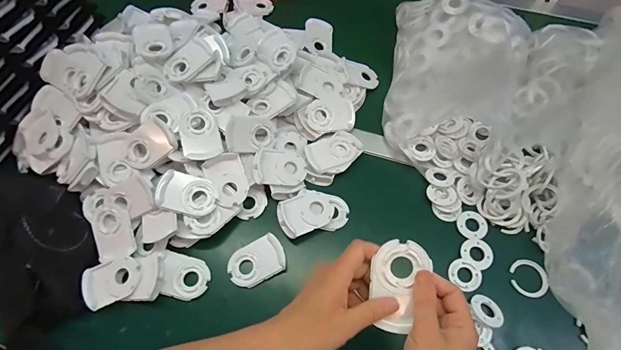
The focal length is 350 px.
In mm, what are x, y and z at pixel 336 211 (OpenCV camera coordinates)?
(40, 55, 534)

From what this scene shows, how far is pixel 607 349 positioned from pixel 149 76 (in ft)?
2.24

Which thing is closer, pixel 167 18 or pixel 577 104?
pixel 577 104

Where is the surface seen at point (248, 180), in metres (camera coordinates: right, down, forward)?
(-0.095, 0.008, 0.531)

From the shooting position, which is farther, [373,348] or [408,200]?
[408,200]

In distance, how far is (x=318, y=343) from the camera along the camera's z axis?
0.30m

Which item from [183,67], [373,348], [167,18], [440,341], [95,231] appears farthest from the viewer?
[167,18]

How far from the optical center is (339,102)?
611mm

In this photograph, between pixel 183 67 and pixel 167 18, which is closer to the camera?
pixel 183 67

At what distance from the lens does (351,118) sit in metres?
0.59

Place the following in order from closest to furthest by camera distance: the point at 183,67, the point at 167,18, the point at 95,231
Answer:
the point at 95,231, the point at 183,67, the point at 167,18

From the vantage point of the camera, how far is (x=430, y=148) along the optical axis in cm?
57.0

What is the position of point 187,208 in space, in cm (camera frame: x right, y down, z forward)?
(-17.5, 4.8, 49.3)

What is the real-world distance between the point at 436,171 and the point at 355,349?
302 millimetres

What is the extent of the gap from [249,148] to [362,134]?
0.20 metres

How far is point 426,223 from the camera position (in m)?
0.53

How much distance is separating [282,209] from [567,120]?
1.452 ft

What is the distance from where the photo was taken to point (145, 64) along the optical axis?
0.54m

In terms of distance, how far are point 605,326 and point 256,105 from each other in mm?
539

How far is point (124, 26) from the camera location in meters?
0.66

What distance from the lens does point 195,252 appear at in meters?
0.52

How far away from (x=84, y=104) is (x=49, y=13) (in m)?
0.18

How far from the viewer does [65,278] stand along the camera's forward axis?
1.582ft
